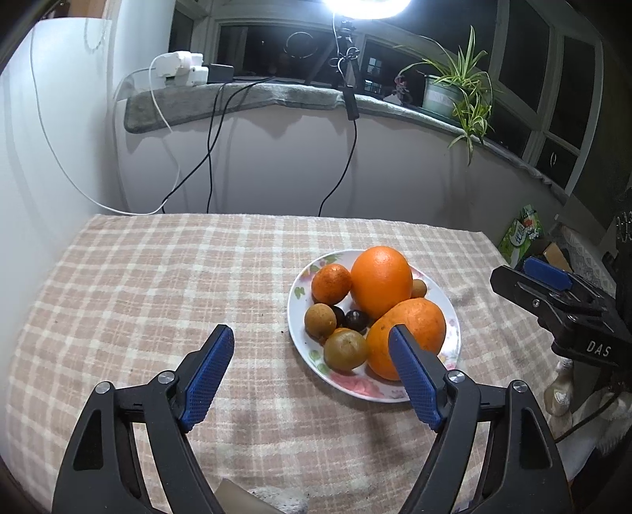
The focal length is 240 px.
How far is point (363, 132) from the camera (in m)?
0.430
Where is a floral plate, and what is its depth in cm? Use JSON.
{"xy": [363, 384], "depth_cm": 16.9}
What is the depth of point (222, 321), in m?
0.223
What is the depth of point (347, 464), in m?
0.138
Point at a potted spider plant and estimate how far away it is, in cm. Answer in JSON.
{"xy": [461, 82], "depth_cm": 37.1}
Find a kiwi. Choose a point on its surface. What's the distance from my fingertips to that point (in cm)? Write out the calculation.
Where the fingertips would meet: at (310, 326), depth ≈ 13.1 cm
Kiwi: at (319, 316), depth ≈ 19.0 cm
Ahead = object depth − fingertip depth = 19.0 − 13.1 = 5.9 cm
Right of the fingertips ≈ 0.7 cm
Down from the fingertips ≈ 0.8 cm
Distance = √(ahead² + right² + down²) = √(5.9² + 0.7² + 0.8²) = 6.0 cm
